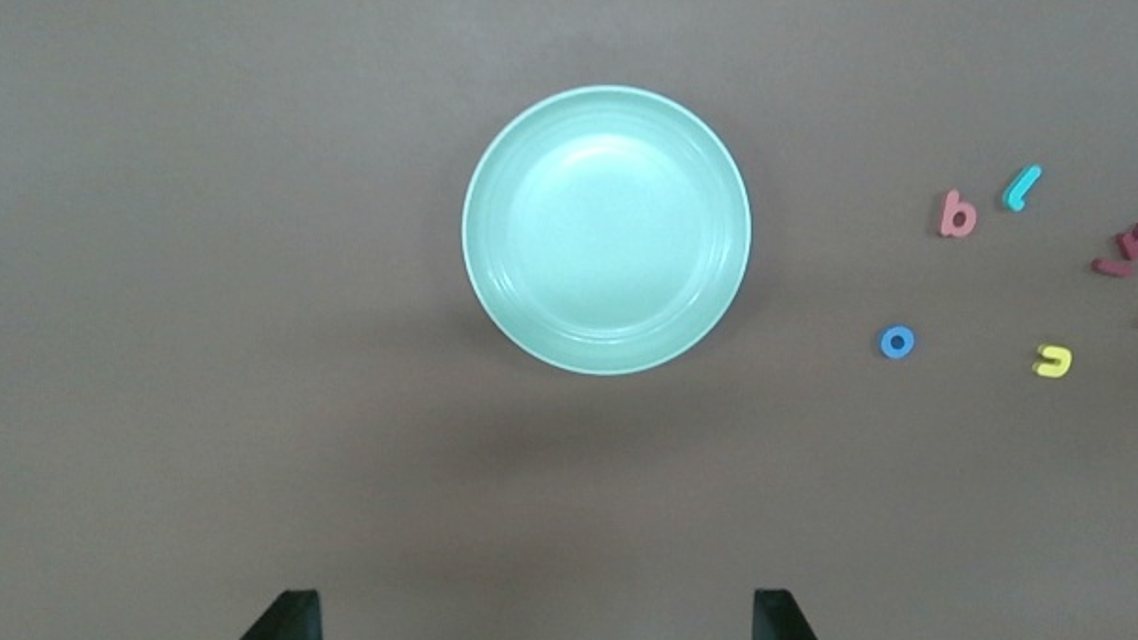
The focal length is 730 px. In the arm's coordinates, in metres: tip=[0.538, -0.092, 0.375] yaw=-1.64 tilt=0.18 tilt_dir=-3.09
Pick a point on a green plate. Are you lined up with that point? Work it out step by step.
Green plate: pixel (606, 216)
Spot straight below the gripper: (558, 279)
Gap right in the image ≈ 0.035 m
Gap up in the image ≈ 0.045 m
Image right, in the arm's axes = (cos(yaw), sin(yaw)) = (cos(-1.64), sin(-1.64)) = (-0.069, -0.998)
Image up, in the arm's axes = (-sin(yaw), cos(yaw)) = (0.998, -0.069)
Move = gap right * image right + gap up * image up = 0.035 * (-0.069, -0.998) + 0.045 * (0.998, -0.069) = (0.042, -0.038) m
Goal = tip + move = (0.538, -0.092) + (0.042, -0.038) = (0.580, -0.130) m
Length of the move = sqrt(0.042^2 + (-0.038)^2) = 0.057 m
Lined up (within 0.02 m)? 0.057 >= 0.02, so no
